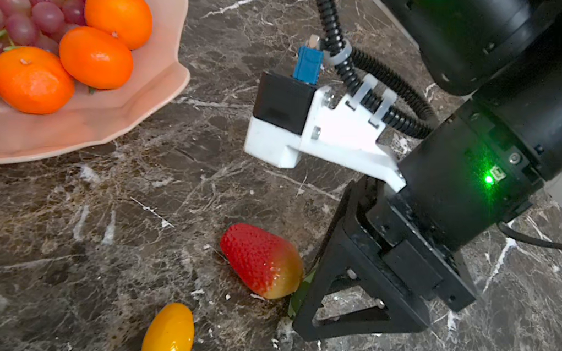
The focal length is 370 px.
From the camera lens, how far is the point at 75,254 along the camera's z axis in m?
0.225

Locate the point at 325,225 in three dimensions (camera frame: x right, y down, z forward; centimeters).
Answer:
(3.9, 4.1, 31.3)

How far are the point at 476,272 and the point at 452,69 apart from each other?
26.3cm

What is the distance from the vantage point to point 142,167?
0.277 m

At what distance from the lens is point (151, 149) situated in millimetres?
289

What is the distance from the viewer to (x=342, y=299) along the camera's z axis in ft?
0.909

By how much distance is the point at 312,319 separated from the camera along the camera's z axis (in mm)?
218

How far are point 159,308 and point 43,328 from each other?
5.8 cm

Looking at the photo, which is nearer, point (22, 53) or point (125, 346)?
point (125, 346)

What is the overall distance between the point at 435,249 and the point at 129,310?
0.174m

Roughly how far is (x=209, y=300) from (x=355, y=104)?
14.7cm

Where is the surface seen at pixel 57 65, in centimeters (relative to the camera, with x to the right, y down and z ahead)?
(-14.4, -6.6, 25.4)

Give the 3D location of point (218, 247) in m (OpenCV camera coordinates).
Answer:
(-0.044, 0.048, 0.263)

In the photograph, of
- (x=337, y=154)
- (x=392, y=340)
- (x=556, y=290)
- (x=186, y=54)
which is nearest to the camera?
(x=337, y=154)

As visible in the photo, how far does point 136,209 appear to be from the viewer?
256mm

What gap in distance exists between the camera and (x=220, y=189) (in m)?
0.292

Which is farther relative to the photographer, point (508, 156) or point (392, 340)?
point (392, 340)

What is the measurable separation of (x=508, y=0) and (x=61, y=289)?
0.254m

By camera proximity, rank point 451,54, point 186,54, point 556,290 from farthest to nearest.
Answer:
point 556,290 → point 186,54 → point 451,54

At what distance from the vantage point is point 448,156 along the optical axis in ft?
0.574

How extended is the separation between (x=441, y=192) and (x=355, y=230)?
0.147ft

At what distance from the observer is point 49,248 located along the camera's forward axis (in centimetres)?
22.2

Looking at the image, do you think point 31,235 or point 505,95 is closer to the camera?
point 505,95
